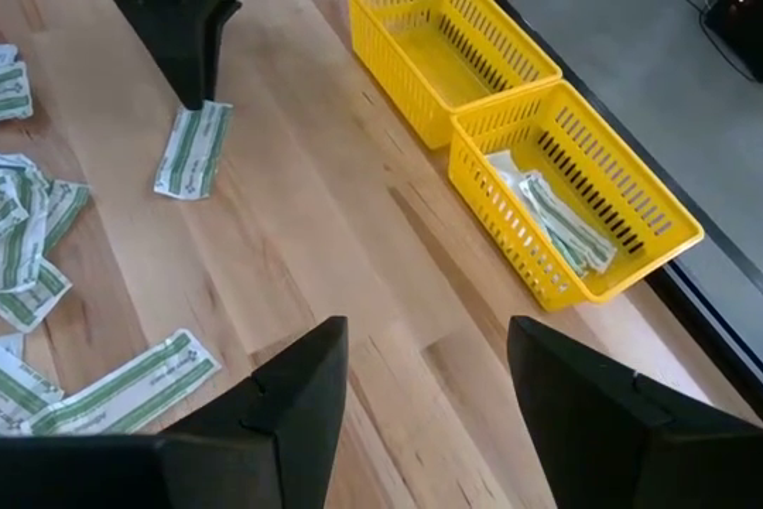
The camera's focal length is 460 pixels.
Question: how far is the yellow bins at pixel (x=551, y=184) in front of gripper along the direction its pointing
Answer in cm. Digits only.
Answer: 26.2

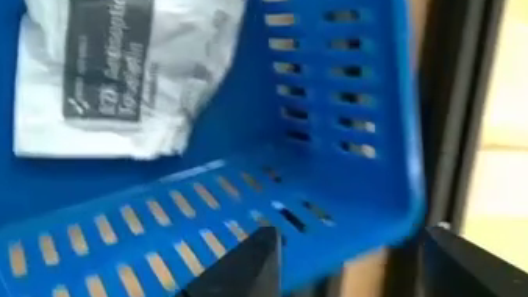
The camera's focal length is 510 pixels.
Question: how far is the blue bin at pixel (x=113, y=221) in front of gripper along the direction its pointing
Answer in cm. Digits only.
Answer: 2.7

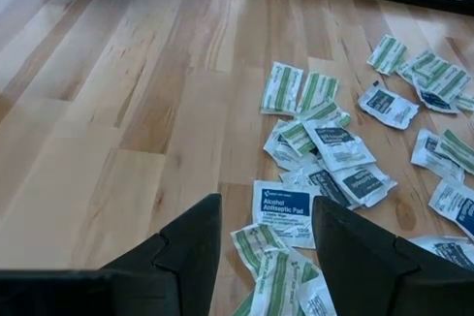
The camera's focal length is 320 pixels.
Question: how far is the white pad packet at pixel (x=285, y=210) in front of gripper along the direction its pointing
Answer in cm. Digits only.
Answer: 11.3

